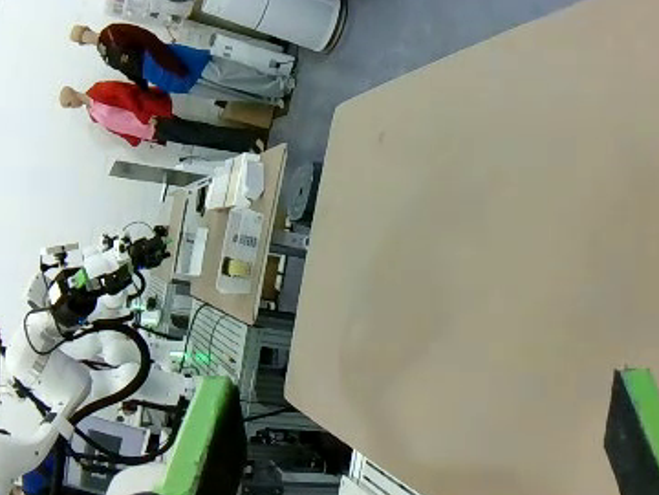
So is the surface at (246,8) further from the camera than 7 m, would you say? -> no
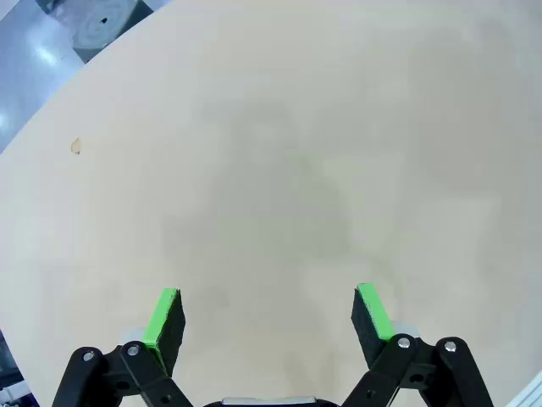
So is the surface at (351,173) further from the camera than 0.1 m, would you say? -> yes
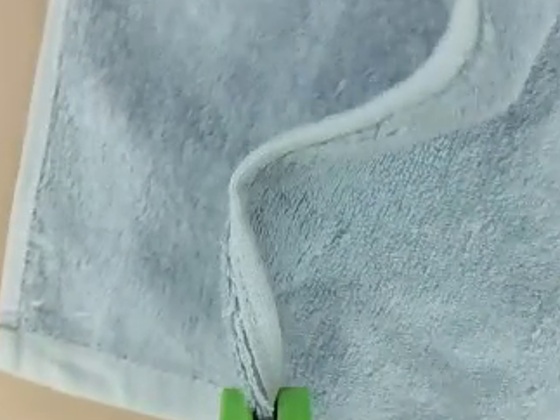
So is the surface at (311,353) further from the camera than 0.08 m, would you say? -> yes
